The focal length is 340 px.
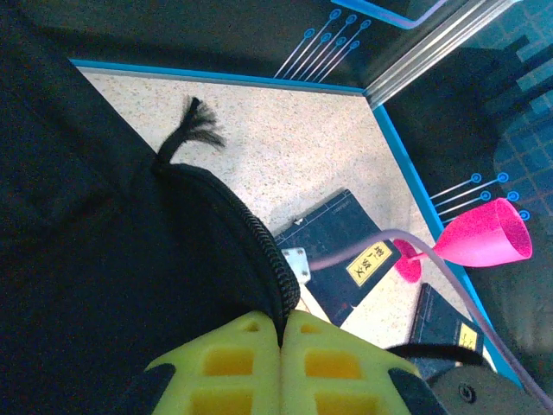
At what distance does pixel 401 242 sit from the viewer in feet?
1.831

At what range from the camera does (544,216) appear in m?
0.559

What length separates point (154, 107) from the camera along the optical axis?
390mm

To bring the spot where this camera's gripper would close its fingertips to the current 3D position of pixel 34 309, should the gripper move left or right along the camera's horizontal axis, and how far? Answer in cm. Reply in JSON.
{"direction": "left", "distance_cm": 14.4}

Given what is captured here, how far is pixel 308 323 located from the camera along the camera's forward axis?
81 mm

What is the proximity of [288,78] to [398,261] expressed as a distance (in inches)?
13.96

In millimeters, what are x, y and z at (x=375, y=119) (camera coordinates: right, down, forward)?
(200, -176, 679)

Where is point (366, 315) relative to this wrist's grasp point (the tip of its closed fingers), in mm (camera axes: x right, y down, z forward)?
(121, 112, 360)

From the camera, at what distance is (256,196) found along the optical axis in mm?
424

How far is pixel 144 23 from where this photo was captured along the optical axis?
36.4 cm

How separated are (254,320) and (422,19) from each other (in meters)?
0.649

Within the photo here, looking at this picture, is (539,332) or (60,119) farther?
(539,332)

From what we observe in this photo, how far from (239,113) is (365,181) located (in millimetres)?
244

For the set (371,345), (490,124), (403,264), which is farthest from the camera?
(490,124)

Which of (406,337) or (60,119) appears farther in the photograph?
(406,337)

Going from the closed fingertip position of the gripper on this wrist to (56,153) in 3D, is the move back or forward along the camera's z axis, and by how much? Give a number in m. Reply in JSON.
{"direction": "forward", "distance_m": 0.129}

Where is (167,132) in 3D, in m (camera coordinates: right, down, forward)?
(-0.126, -0.086, 0.387)

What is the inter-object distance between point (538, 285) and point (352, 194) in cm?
37.8

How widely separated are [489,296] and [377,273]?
0.330m

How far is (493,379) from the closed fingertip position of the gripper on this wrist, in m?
0.095

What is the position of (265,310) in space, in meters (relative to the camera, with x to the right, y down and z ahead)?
(-0.003, 0.027, 0.089)

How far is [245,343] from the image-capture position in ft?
0.236

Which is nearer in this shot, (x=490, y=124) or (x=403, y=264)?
(x=403, y=264)

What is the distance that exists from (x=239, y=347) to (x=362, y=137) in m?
0.600

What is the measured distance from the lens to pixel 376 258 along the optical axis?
0.481 m

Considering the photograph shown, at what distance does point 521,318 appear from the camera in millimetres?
607

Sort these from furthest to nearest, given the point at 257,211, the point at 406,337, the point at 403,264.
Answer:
the point at 403,264 > the point at 406,337 > the point at 257,211
